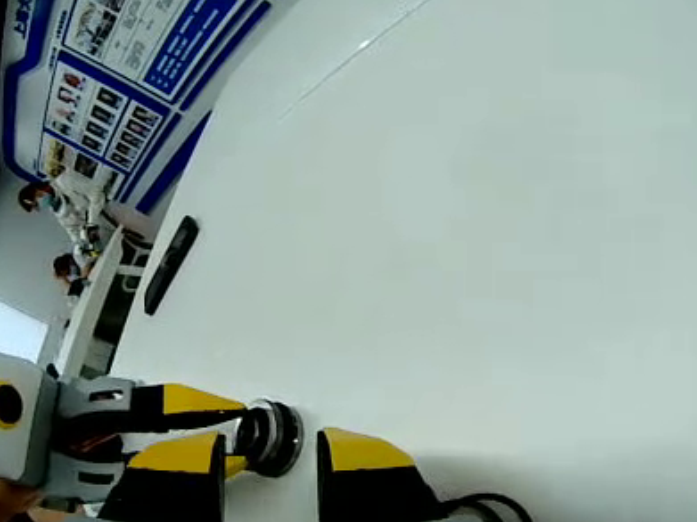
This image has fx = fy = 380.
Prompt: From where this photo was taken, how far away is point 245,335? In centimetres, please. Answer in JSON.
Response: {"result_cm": 27.6}

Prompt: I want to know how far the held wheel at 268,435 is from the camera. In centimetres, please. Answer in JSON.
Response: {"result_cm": 17.6}

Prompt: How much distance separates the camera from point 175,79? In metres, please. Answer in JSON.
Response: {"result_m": 2.126}

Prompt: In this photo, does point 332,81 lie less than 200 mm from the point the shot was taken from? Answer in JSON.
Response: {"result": false}

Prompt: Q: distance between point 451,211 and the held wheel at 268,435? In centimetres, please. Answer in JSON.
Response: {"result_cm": 14.6}

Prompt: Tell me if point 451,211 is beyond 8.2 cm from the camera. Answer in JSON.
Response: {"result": true}

